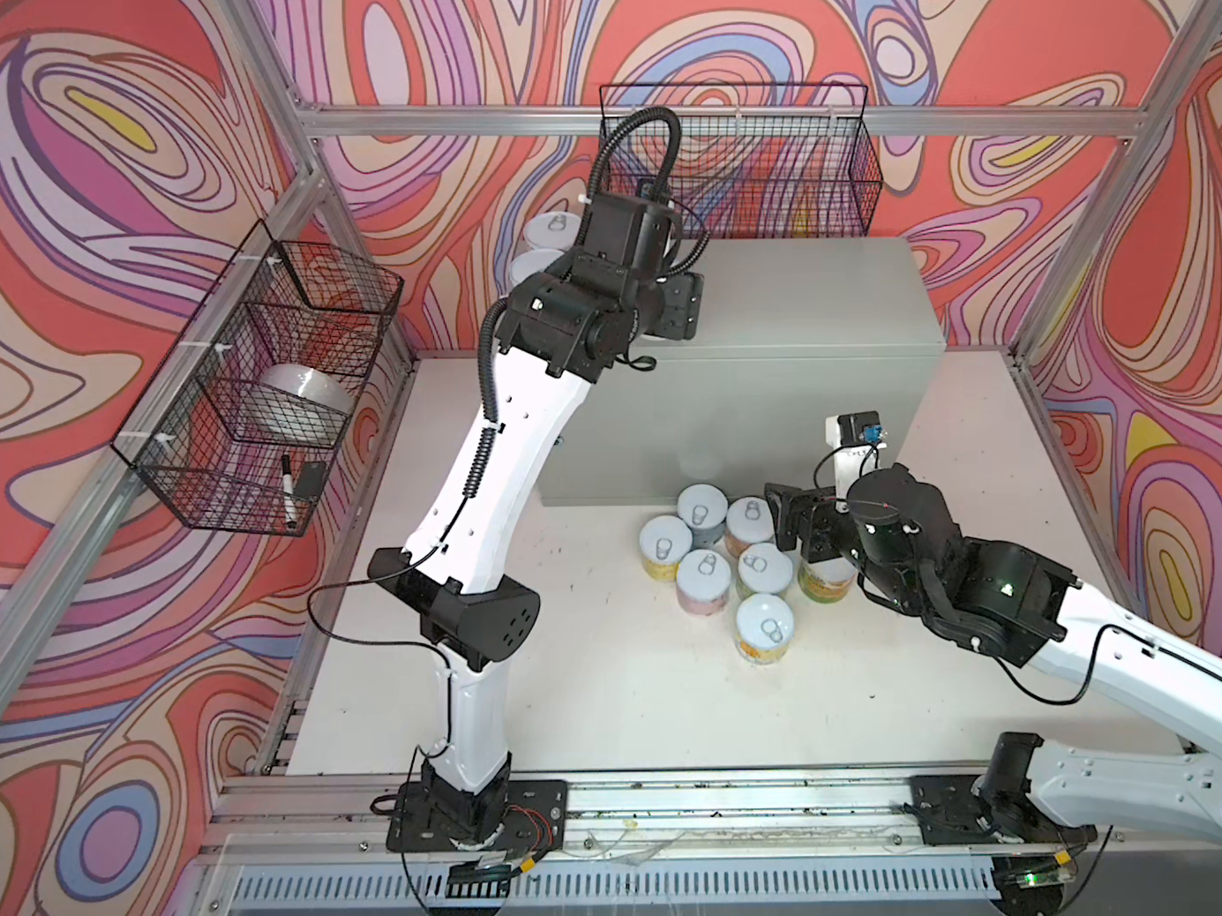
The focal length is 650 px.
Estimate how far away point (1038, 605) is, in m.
0.484
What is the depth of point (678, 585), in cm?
88.1
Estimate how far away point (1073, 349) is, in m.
1.134
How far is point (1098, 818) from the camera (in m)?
0.587
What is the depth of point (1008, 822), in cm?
65.6
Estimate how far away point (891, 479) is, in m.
0.521
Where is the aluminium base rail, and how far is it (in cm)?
(821, 842), 73.5 cm
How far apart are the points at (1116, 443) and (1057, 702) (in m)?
0.759
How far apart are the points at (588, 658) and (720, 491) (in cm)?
30.3
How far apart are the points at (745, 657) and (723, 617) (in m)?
0.065
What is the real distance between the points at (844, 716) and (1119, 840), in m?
0.321
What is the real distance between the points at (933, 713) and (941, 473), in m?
0.388
